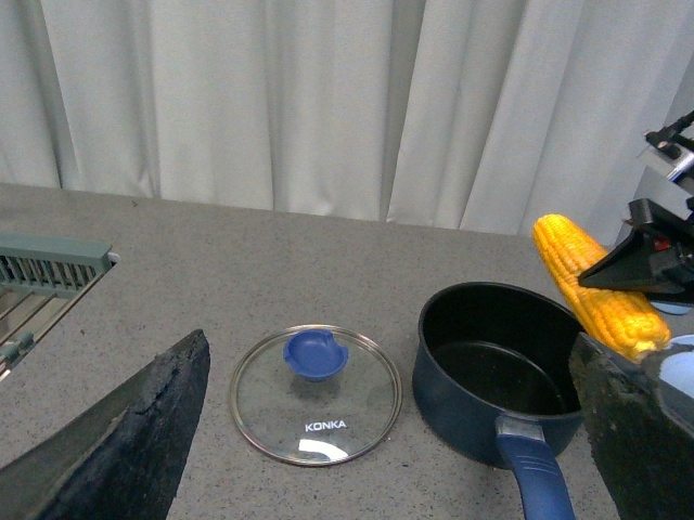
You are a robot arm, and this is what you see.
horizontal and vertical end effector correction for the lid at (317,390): left: 3.8 cm; down: 25.3 cm
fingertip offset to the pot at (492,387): right: 14.1 cm; down: 26.2 cm; forward: 24.3 cm
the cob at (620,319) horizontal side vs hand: right
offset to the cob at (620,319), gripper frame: right: 17.1 cm; down: 10.5 cm; forward: 14.9 cm
